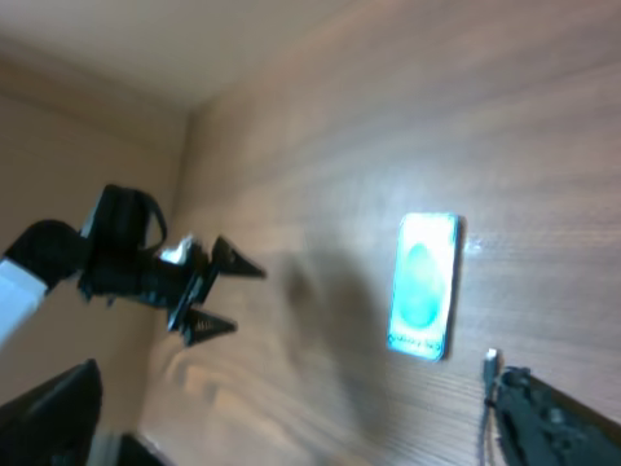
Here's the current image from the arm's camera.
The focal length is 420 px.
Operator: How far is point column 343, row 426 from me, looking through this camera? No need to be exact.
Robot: 50 cm
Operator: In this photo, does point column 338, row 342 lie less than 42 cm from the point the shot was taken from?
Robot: No
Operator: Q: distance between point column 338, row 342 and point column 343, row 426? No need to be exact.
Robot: 10 cm
